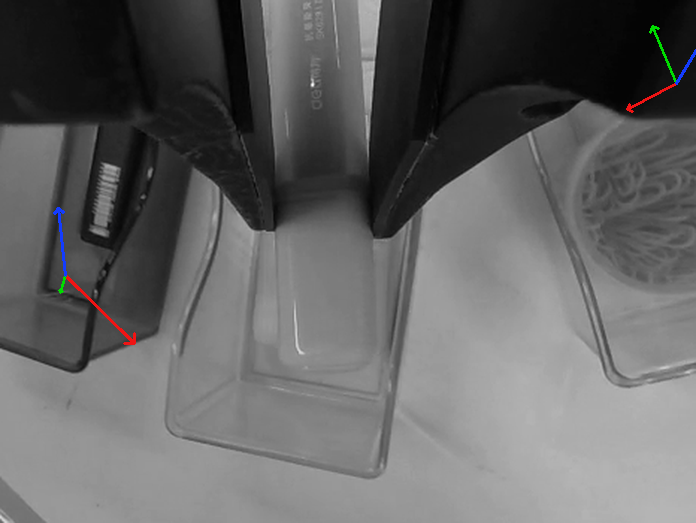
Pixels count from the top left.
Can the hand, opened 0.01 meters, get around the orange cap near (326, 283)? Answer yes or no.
no

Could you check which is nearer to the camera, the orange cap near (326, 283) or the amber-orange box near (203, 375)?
the orange cap

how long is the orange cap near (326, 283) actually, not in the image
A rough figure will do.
0.04 meters

